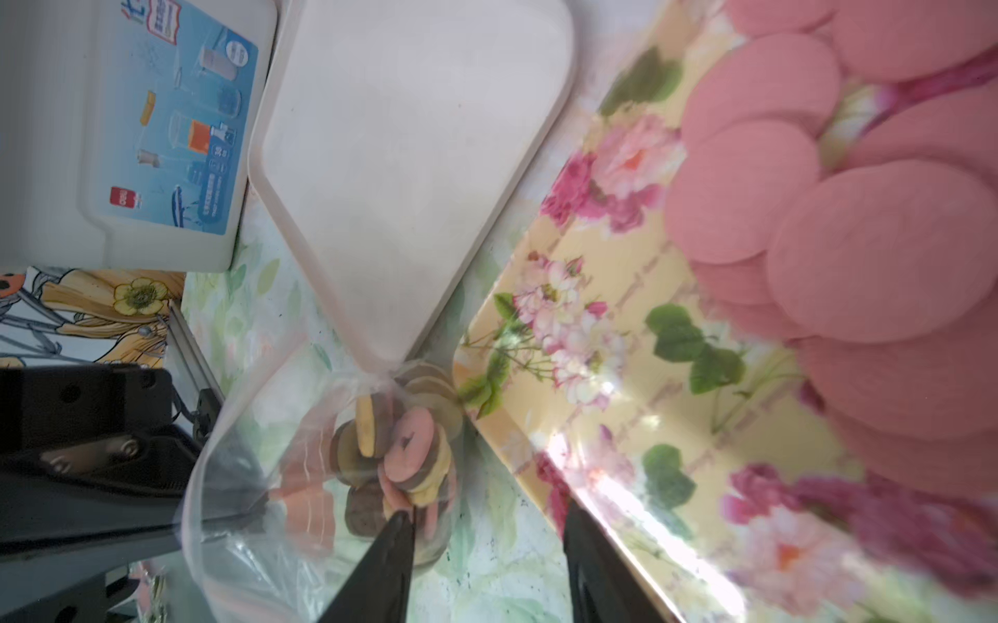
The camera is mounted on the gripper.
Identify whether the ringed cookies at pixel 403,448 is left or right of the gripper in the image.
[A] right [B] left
[B] left
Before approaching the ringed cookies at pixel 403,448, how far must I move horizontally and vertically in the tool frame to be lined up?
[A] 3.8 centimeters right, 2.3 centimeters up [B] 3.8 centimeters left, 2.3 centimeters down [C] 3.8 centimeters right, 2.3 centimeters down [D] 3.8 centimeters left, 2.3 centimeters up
[B] 3.8 centimeters left, 2.3 centimeters down
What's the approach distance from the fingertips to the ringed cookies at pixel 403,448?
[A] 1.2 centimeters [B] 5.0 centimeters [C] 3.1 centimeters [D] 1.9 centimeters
[B] 5.0 centimeters
